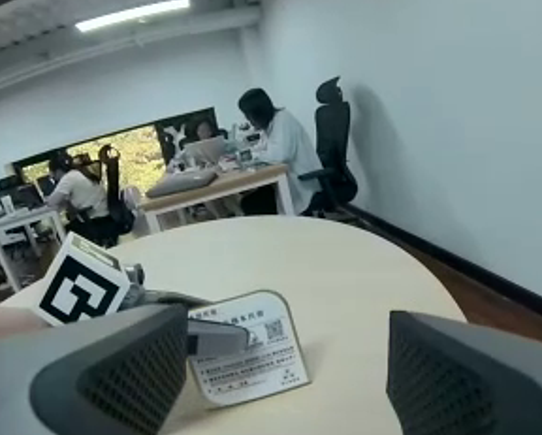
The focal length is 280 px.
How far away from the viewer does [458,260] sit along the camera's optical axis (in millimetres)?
1396

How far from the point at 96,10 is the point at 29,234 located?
305.7 cm

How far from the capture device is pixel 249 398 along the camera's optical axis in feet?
0.94

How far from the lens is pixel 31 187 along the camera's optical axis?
7.526 ft

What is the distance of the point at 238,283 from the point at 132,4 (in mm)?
4102

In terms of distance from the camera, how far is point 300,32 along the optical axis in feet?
7.49

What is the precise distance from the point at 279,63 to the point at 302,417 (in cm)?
345.5

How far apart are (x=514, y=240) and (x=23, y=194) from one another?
354.8cm

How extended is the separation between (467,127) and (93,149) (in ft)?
15.12

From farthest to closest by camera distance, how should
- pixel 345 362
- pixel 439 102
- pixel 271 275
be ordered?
pixel 439 102 → pixel 271 275 → pixel 345 362

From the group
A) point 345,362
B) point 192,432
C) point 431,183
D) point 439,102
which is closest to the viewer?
point 192,432

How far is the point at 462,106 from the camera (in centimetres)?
105.1

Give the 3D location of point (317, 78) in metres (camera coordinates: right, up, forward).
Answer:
(0.405, 1.224, 2.303)

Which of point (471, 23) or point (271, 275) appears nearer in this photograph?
point (271, 275)

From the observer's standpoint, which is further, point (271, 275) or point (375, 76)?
point (375, 76)

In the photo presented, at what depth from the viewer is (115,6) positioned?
111.95 inches

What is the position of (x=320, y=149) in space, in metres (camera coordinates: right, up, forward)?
(0.354, 0.477, 1.961)

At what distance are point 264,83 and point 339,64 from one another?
211.2 centimetres

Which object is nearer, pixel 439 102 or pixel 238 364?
pixel 238 364

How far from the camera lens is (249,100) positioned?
1.65m

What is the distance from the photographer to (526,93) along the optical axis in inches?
29.36

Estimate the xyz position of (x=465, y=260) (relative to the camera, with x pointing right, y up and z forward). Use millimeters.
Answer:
(1031, -259, 1352)

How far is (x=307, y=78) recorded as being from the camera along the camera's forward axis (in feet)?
8.14
